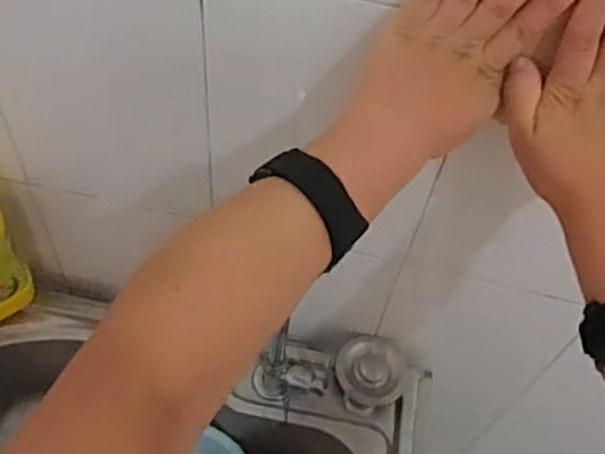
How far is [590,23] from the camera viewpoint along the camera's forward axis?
1.334 ft

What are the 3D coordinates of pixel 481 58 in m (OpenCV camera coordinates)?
(0.114, -0.108, 0.431)

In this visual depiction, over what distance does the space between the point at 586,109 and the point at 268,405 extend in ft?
1.728

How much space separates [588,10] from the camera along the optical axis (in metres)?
0.403

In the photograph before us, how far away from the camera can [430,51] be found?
1.391 ft

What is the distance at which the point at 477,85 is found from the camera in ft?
1.428

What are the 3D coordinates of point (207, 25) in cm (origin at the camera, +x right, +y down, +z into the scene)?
(-7.0, -14.8, 49.2)

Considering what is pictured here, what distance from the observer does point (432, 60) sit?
0.424 meters

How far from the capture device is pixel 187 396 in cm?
29.7

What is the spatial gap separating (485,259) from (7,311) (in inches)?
40.00

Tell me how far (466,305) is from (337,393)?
30.32 inches

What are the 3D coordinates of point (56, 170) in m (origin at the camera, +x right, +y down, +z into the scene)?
(-0.251, -0.058, 0.684)

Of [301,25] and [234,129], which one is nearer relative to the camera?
[301,25]

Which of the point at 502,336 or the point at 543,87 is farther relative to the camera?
the point at 502,336

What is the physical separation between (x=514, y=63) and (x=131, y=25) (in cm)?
29.4

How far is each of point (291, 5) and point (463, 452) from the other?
123.0 centimetres

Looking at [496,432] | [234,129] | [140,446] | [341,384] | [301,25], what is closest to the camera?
[140,446]

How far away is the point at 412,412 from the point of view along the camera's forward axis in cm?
79.7

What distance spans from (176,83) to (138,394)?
0.367 m

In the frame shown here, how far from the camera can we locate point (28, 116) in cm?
63.2

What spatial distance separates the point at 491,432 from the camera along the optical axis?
4.796ft

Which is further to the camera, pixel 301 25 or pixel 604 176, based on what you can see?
pixel 301 25

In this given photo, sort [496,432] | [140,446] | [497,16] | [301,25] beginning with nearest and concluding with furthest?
[140,446] → [497,16] → [301,25] → [496,432]
